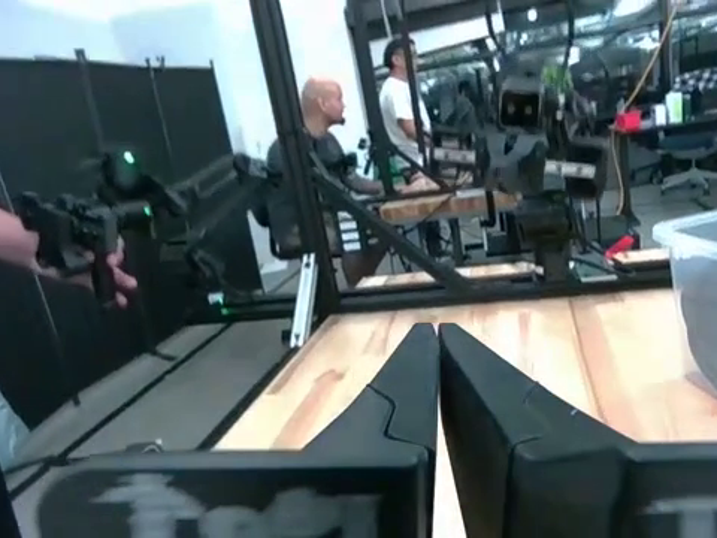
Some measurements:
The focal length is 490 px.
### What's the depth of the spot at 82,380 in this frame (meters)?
2.82 meters

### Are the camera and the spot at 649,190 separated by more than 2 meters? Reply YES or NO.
YES

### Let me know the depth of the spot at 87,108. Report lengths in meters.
2.71 meters

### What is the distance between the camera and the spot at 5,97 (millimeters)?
2344 millimeters

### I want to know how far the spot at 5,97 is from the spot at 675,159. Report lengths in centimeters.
480 centimeters

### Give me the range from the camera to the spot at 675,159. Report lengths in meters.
4.11 meters

